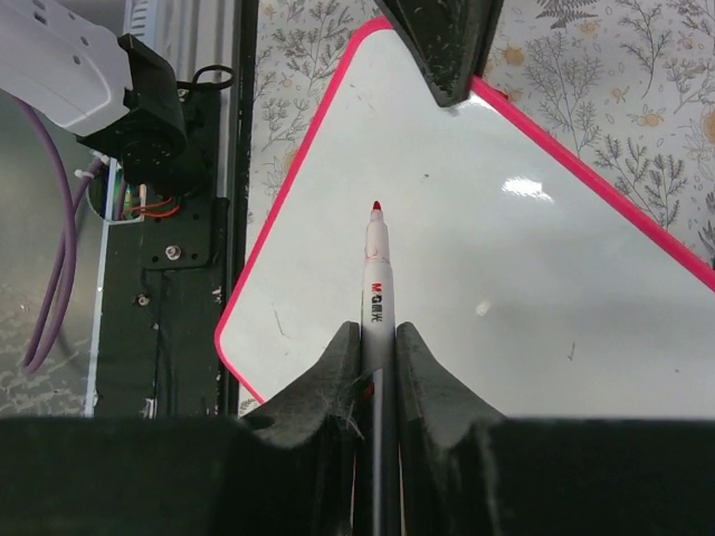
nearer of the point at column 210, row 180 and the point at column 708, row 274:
The point at column 708, row 274
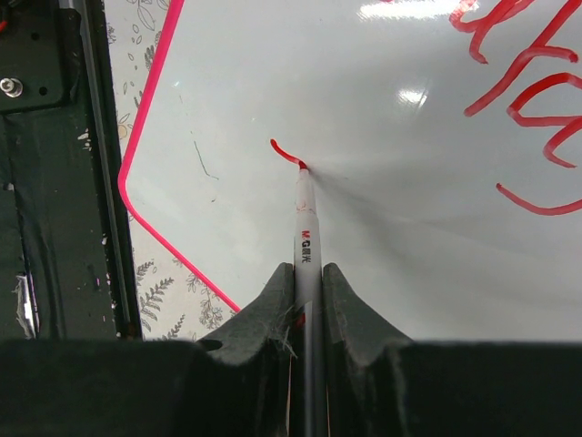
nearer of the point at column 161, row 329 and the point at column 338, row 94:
The point at column 338, row 94
